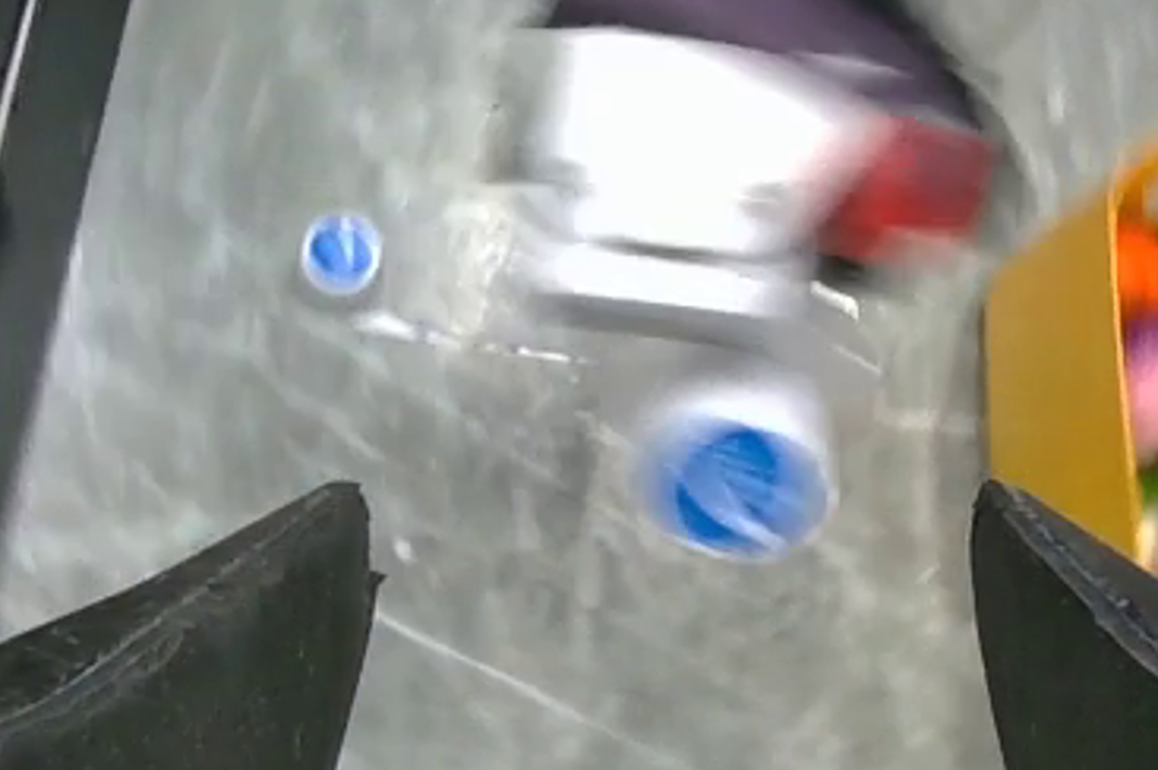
Q1. gripper aperture needed for the blue cap at pixel (342, 244)? A rough figure will do. Write numbers in words.
A1. three centimetres

Q2. depth from camera for the yellow tub
A rough figure will do. Write numbers in words.
A2. fifty-two centimetres

